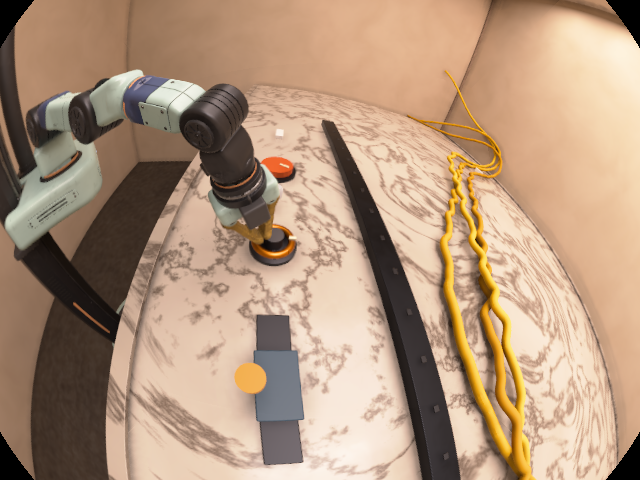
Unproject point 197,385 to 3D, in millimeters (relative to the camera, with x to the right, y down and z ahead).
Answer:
(-163, 194, 225)

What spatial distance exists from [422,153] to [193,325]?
1236 millimetres

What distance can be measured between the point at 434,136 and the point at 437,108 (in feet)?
1.835

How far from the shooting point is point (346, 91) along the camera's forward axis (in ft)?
5.358

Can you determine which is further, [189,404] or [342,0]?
[342,0]

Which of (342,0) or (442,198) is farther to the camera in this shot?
(342,0)

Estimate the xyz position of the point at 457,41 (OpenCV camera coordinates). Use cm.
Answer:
(126.3, -182.4, 120.4)

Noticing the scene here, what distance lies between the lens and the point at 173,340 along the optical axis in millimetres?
255

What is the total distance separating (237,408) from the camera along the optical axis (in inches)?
8.65

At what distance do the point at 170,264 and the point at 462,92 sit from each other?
2562 mm

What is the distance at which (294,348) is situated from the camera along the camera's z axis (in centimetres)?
29.8

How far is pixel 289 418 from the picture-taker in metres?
0.195

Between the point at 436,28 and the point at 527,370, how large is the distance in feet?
7.767

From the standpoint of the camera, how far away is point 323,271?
406 millimetres

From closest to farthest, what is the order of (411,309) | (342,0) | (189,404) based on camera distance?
(189,404)
(411,309)
(342,0)

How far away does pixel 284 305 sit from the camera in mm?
343

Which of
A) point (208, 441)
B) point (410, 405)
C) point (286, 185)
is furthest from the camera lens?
point (286, 185)

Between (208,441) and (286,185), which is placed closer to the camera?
(208,441)

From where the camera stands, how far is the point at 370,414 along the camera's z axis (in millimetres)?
247

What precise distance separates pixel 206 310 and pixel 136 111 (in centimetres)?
28.4

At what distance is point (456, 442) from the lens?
0.213 m

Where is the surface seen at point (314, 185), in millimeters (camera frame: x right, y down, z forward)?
(-15, -146, 589)

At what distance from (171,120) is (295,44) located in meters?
1.806
